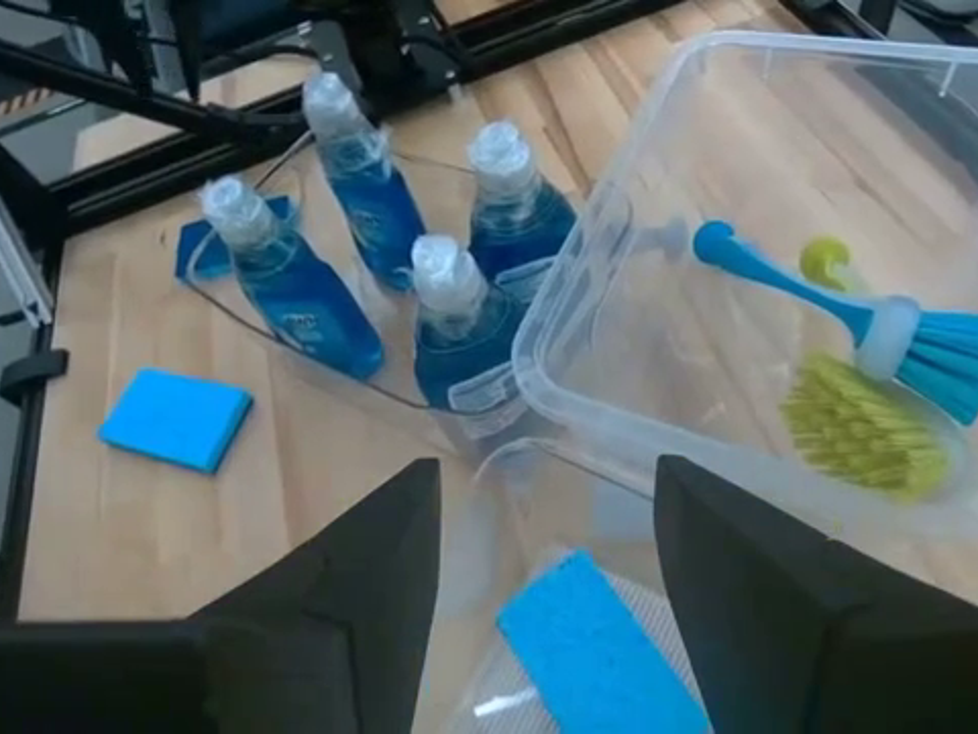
Along the camera's depth axis, the blue sponge seen at (176, 416) relative to the blue brush seen at (946, 349) is farther.
Horizontal move in the image needed to bring the light-blue sponge seen at (610, 686) to the blue brush seen at (946, 349): right.
The correct sideways move for the gripper to line up with the blue sponge seen at (176, 416) is to the left.
Camera depth of the light-blue sponge seen at (610, 686) relative to the blue sponge seen at (176, 416): closer.
The vertical direction in the picture that takes the blue sponge seen at (176, 416) to the light-blue sponge seen at (610, 686) is down.
Toward the light-blue sponge seen at (610, 686), the blue brush seen at (946, 349) must move in the image in this vertical direction: down.
